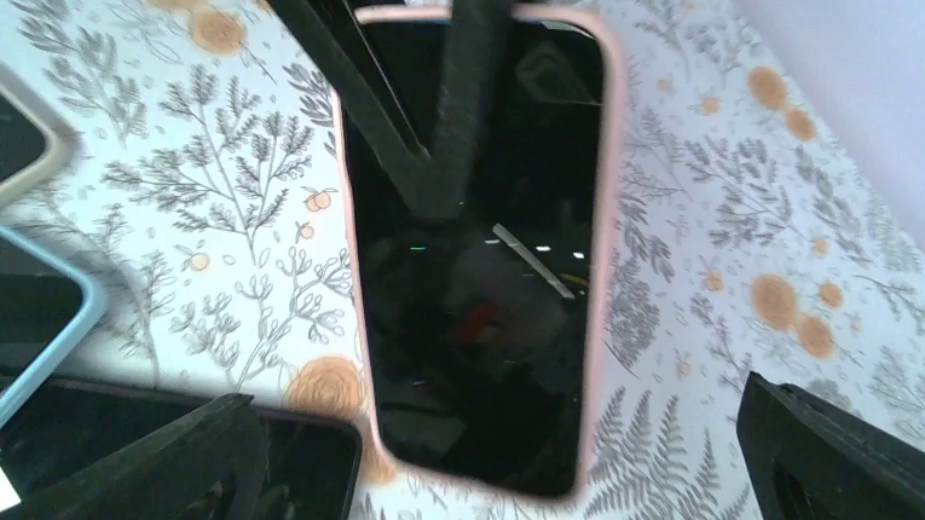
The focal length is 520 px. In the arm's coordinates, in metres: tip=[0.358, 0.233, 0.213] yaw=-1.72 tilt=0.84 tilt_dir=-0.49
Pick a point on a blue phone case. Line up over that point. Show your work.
Blue phone case: at (7, 235)
Where the gripper would land: (432, 416)
Error right in the image ~ -0.177 m
Error up in the image ~ 0.077 m
Image right, in the arm's axes = (cos(yaw), sin(yaw)) = (cos(-1.72), sin(-1.72)) = (-0.149, -0.989)
Image up, in the arm's axes = (-sin(yaw), cos(yaw)) = (0.989, -0.149)
Move = error right * image right + error up * image up = -0.177 * (-0.149, -0.989) + 0.077 * (0.989, -0.149) = (0.103, 0.164) m
Target = tip + move = (0.358, 0.233) + (0.103, 0.164) = (0.461, 0.397) m
Distance to move = sqrt(0.103**2 + 0.164**2) = 0.194 m
Already lined up (within 0.02 m)? 0.194 >= 0.02, so no
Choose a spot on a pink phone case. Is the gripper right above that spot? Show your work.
Pink phone case: at (370, 15)
Where the gripper would land: (432, 416)
Error right in the image ~ -0.032 m
Error up in the image ~ 0.086 m
Image right, in the arm's axes = (cos(yaw), sin(yaw)) = (cos(-1.72), sin(-1.72)) = (-0.149, -0.989)
Image up, in the arm's axes = (-sin(yaw), cos(yaw)) = (0.989, -0.149)
Move = error right * image right + error up * image up = -0.032 * (-0.149, -0.989) + 0.086 * (0.989, -0.149) = (0.090, 0.019) m
Target = tip + move = (0.358, 0.233) + (0.090, 0.019) = (0.448, 0.252) m
Distance to move = sqrt(0.090**2 + 0.019**2) = 0.092 m
Lined up (within 0.02 m)? 0.092 >= 0.02, so no
